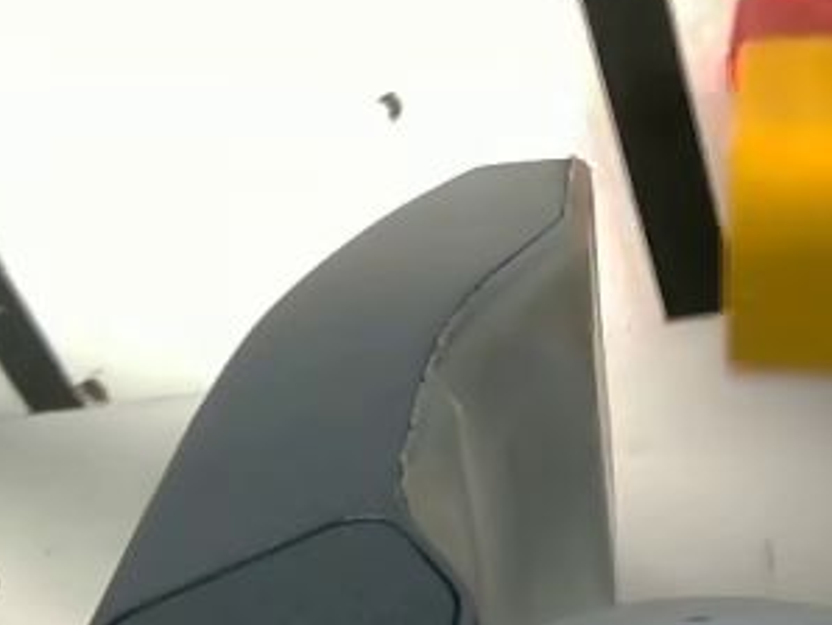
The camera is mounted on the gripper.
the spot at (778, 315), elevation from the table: 8.1 centimeters.
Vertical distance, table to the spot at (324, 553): 16.8 centimeters.
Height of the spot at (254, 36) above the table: 0.0 centimeters.
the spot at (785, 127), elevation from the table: 7.6 centimeters.
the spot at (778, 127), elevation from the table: 7.6 centimeters.
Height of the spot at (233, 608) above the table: 17.3 centimeters.
